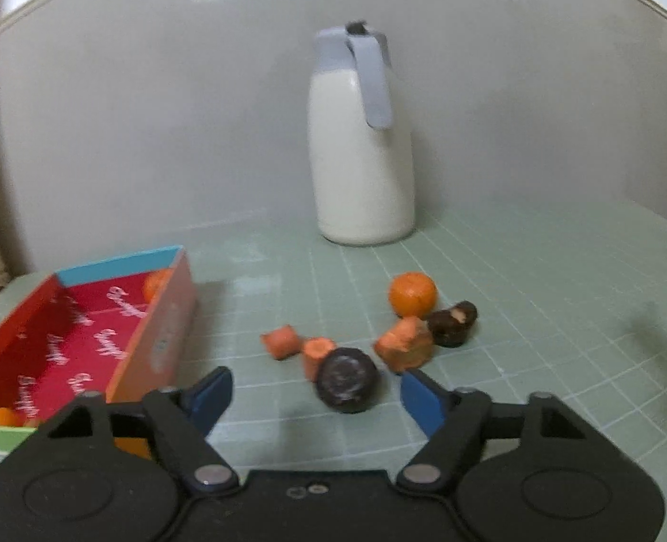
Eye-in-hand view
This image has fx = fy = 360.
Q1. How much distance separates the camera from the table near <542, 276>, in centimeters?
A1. 32.0 cm

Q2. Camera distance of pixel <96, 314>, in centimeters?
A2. 32.0 cm

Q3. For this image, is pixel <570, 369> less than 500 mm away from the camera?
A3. yes

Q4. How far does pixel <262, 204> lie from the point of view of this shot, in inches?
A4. 21.3 in

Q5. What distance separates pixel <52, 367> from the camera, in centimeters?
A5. 23.7 cm

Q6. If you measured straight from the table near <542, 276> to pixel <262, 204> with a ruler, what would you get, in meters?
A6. 0.409 m

